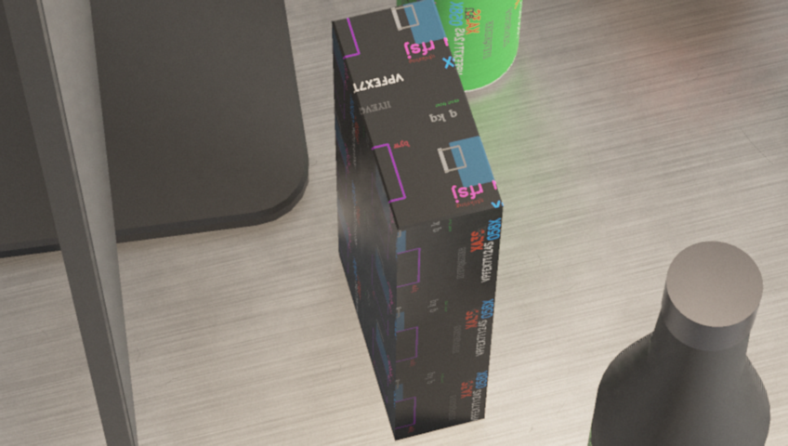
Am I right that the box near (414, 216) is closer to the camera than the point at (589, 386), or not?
Yes
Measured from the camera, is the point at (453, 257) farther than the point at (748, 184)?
No
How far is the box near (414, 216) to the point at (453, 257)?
33 mm
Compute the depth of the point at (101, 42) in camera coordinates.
1080 mm
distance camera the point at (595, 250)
1043 mm
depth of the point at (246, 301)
1031 mm
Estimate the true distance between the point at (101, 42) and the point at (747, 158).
281 mm
